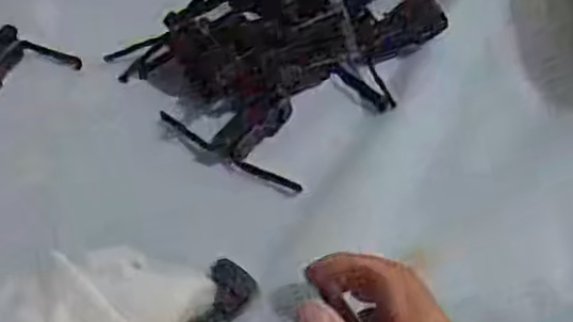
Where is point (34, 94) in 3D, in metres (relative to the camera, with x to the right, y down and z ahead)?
(-0.136, -0.036, 0.404)

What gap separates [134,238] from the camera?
346 millimetres

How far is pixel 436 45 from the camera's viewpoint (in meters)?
0.414

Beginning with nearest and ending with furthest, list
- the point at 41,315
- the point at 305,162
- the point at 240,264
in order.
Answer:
1. the point at 41,315
2. the point at 240,264
3. the point at 305,162

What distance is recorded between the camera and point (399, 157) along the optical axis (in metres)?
0.368

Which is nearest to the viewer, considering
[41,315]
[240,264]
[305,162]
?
[41,315]

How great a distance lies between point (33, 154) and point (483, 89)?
0.765ft

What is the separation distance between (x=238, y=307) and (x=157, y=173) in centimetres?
9.0

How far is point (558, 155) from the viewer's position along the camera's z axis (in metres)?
0.364

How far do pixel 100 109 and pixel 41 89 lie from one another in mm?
37

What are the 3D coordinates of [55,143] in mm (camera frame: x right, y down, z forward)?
(-119, -9, 386)

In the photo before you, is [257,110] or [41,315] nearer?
[41,315]

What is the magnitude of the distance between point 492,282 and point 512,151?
0.070 m

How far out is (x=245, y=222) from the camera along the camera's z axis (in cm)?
34.9

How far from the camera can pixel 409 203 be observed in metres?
0.351

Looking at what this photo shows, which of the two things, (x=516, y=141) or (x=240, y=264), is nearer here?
(x=240, y=264)

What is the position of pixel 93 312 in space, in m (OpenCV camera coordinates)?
(-0.065, 0.051, 0.249)

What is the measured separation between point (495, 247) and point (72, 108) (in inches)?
8.87

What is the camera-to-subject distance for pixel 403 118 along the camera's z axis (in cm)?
38.3

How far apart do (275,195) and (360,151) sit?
0.156 ft

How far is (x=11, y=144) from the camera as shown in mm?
385

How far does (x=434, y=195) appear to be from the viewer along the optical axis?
0.353 metres

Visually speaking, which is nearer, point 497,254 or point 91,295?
point 91,295
